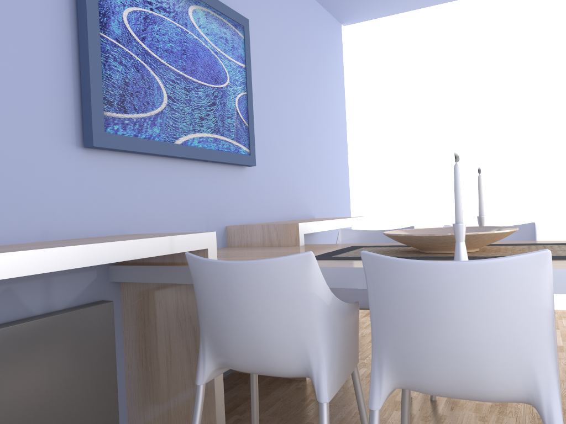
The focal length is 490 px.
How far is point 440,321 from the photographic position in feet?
3.81

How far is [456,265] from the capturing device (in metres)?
1.12

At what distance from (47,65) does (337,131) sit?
3.05m

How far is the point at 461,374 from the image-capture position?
1.18m

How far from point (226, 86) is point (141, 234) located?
3.66 feet

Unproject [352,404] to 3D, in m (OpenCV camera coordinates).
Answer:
(0.32, 0.89, 2.26)

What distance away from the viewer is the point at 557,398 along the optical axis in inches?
44.2

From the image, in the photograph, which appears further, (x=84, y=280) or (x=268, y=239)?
(x=268, y=239)

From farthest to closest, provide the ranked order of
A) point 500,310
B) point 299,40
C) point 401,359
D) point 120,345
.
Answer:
1. point 299,40
2. point 120,345
3. point 401,359
4. point 500,310

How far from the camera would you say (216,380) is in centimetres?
188

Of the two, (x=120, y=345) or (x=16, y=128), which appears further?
(x=120, y=345)

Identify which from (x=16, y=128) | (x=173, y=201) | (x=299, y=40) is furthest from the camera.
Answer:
(x=299, y=40)

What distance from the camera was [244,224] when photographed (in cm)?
297

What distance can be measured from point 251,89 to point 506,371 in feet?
7.48

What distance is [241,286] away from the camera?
54.8 inches

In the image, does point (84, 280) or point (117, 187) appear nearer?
point (84, 280)

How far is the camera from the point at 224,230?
279 cm

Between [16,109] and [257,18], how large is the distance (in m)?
1.97

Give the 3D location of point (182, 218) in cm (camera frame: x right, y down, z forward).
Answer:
(-50, 3, 247)

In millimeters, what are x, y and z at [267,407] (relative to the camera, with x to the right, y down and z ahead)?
(-73, 909, 2279)

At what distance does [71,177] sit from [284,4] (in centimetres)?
240

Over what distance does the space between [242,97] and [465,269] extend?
2070mm

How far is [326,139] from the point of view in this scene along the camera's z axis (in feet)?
14.0
